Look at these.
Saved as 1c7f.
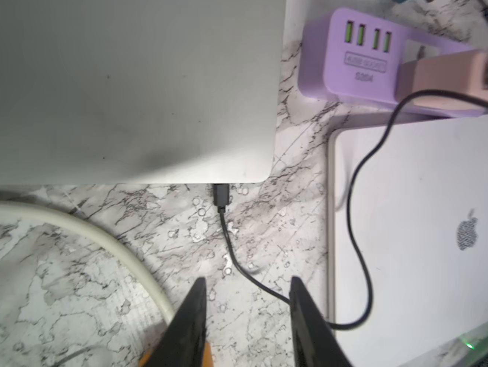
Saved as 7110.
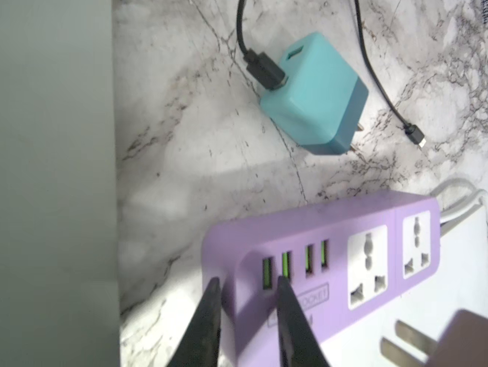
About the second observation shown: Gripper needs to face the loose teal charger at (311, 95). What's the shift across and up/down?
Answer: right by 1.1 inches / up by 2.3 inches
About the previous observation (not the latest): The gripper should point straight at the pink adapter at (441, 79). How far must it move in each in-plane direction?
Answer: right by 4.5 inches / up by 2.2 inches
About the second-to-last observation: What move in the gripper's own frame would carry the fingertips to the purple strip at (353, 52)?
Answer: right by 2.7 inches / up by 2.7 inches / forward by 4.0 inches
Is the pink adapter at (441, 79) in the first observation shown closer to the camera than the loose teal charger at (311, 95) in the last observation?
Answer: no
